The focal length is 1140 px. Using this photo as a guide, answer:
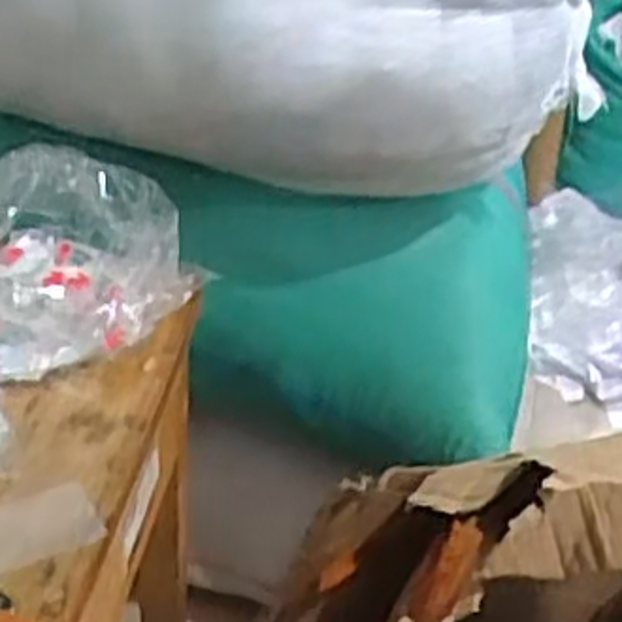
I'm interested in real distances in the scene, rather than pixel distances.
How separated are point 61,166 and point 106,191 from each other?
0.138 feet

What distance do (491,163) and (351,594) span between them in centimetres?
44.2

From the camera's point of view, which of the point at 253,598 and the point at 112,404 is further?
the point at 253,598

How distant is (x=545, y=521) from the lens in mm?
993

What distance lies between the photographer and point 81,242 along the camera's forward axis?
0.883 metres

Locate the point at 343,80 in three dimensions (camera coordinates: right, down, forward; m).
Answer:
(0.026, -0.197, 1.006)

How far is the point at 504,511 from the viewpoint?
97.8 centimetres

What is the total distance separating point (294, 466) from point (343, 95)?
1.656ft

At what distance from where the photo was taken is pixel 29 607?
2.110 feet

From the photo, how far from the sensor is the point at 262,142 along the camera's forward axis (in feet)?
3.434

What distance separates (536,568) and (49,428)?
1.514 feet

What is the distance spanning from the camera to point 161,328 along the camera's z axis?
0.832 m

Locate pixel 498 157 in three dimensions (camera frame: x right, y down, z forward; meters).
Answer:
(0.175, -0.144, 1.123)

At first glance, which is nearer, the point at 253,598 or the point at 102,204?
the point at 102,204

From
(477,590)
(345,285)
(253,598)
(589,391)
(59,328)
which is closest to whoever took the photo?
(59,328)

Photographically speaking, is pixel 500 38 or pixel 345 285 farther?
pixel 345 285

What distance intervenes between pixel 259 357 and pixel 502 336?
0.863 ft

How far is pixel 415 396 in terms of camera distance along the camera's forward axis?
4.048 ft

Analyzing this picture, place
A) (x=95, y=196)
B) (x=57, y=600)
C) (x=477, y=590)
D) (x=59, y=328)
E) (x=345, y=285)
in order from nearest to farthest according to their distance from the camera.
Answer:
1. (x=57, y=600)
2. (x=59, y=328)
3. (x=95, y=196)
4. (x=477, y=590)
5. (x=345, y=285)

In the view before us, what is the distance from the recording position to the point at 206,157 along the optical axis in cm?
106.9

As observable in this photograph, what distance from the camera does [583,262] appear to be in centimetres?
196.4

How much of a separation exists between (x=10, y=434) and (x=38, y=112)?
0.447 m

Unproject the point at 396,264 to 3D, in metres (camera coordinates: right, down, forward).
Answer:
(0.085, -0.046, 1.187)
